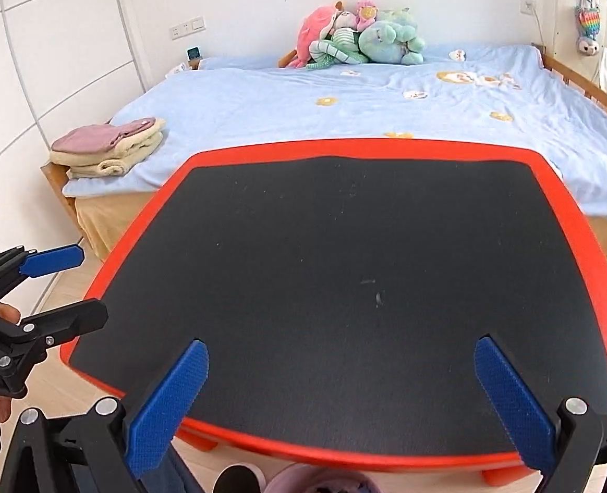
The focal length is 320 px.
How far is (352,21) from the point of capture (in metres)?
1.190

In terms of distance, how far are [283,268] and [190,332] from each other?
13.4 cm

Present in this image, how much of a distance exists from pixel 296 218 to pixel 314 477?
48.8cm

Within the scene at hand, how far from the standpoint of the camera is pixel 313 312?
0.326 meters

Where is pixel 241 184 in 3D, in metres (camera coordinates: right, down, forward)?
(-0.107, -0.104, 0.532)

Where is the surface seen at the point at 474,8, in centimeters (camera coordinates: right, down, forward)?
(76.9, -115.2, 104.7)

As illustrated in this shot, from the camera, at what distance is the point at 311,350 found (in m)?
0.294

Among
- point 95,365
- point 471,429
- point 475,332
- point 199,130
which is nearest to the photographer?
point 471,429

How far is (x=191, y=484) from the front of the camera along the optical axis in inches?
11.57

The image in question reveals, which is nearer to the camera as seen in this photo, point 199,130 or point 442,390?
point 442,390

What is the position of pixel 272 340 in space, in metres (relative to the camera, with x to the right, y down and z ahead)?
(-0.032, 0.093, 0.311)

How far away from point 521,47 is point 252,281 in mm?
1611

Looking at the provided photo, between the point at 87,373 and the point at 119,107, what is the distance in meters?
1.807

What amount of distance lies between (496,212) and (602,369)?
0.816 feet

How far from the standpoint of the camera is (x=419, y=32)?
4.026ft

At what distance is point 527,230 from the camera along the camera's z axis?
33.9 cm

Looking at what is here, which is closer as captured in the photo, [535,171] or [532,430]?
[532,430]

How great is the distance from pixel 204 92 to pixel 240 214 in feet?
3.052

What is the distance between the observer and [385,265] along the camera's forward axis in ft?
1.150

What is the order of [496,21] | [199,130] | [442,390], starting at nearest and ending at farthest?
[442,390]
[199,130]
[496,21]

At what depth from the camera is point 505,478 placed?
400 mm

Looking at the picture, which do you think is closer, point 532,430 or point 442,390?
point 532,430

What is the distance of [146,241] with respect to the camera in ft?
1.560
